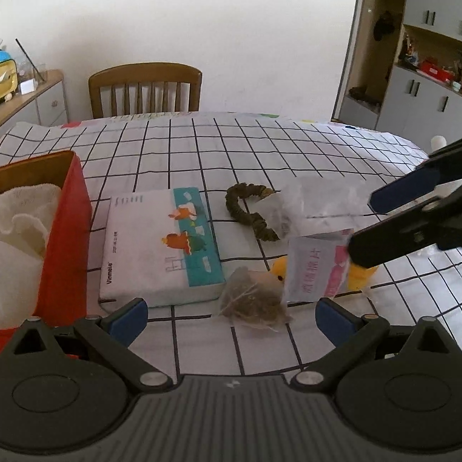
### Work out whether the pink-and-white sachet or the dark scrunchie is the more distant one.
dark scrunchie

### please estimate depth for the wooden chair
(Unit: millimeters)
904

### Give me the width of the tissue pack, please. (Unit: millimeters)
82

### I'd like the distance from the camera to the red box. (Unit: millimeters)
149

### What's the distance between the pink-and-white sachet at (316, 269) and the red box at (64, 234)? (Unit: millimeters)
168

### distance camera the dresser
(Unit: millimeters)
580

